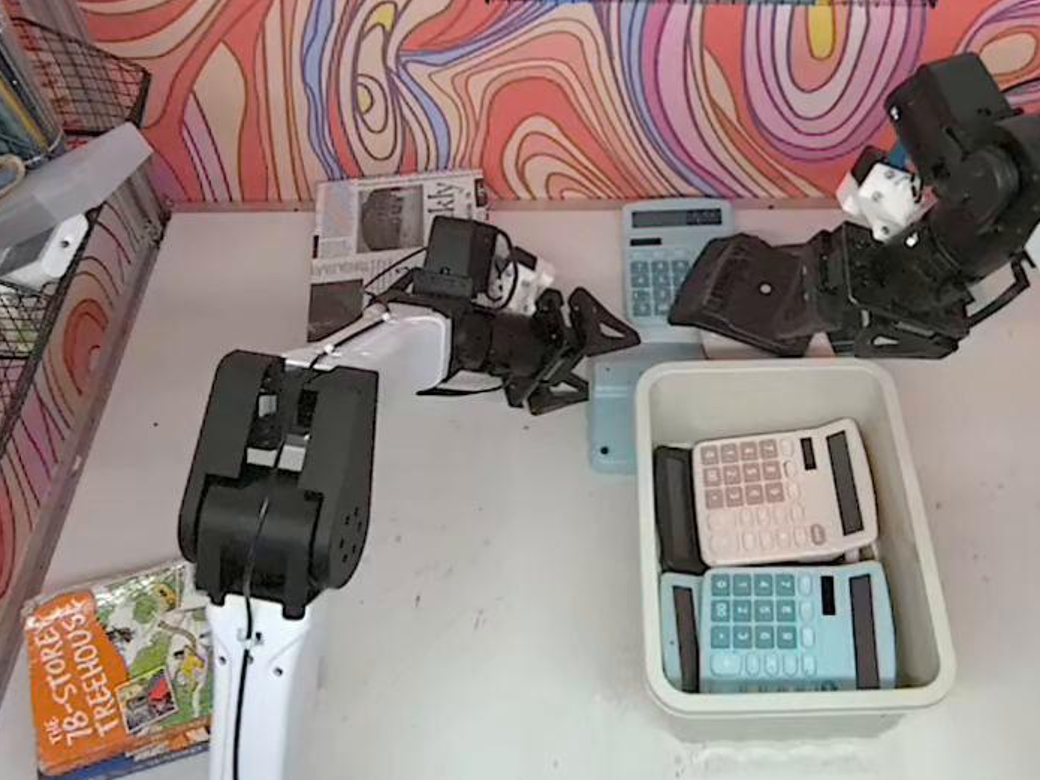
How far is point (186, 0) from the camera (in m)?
1.062
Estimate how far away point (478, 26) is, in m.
1.096
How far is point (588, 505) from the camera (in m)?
0.997
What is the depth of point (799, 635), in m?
0.842
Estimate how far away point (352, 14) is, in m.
1.079
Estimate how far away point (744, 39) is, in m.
1.111
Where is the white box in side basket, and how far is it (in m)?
(32, 234), 0.738 m
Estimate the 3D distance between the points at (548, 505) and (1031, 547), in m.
0.431
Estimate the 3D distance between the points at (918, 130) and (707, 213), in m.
0.498
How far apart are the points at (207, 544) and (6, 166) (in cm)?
34.9
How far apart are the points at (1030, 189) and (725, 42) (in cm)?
57.9
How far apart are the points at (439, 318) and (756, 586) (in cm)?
32.9
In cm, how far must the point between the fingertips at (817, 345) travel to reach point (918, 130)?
19.5
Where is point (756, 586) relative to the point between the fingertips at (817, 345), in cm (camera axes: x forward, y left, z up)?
5.9, 3.8, -19.4
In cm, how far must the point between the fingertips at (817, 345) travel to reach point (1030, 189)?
26.2
